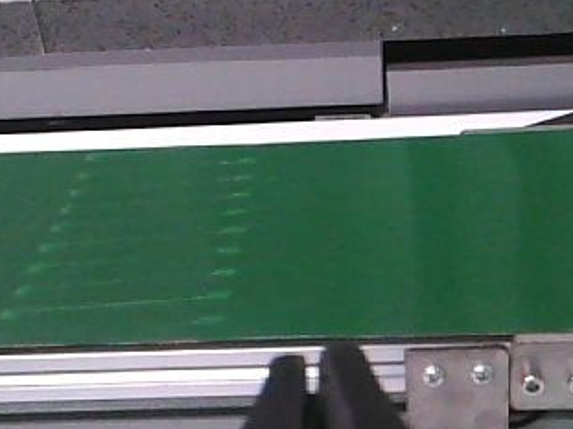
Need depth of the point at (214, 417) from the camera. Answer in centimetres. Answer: 37.1 cm
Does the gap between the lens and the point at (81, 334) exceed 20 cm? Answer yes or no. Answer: yes
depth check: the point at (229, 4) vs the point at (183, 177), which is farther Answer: the point at (229, 4)
